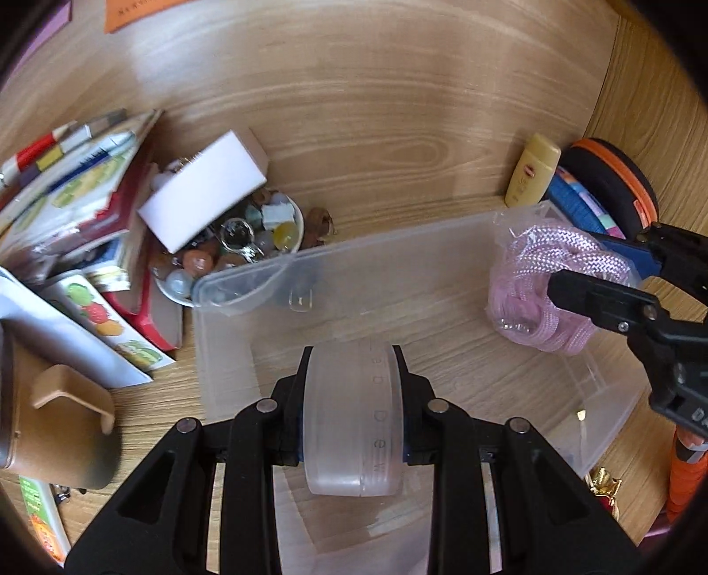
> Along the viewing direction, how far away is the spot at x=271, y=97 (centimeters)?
Around 14.9 cm
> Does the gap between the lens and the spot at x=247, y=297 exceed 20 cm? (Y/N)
N
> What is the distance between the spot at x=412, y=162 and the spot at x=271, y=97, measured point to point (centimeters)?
Around 14.2 cm
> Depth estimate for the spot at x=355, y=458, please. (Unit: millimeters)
Around 68 mm
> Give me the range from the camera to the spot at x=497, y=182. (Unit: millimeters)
Around 289 mm
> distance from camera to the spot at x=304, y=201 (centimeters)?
Around 22.8 cm
